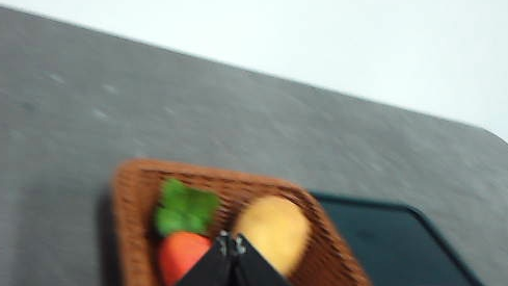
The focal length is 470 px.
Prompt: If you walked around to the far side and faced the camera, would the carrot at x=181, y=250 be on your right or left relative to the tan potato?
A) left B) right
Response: B

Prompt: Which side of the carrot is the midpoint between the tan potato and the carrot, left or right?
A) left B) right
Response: B

